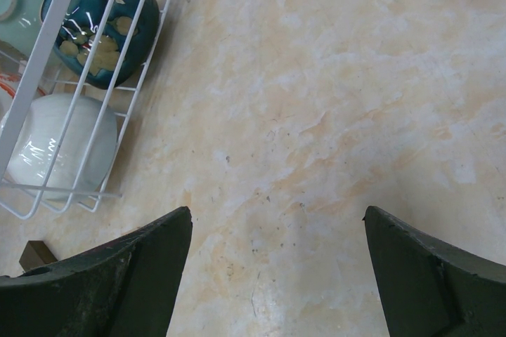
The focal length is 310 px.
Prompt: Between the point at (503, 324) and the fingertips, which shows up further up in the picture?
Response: the fingertips

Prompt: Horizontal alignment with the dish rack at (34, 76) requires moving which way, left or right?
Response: left

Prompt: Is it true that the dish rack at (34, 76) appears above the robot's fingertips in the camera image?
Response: yes

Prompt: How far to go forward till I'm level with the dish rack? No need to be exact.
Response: around 12 cm

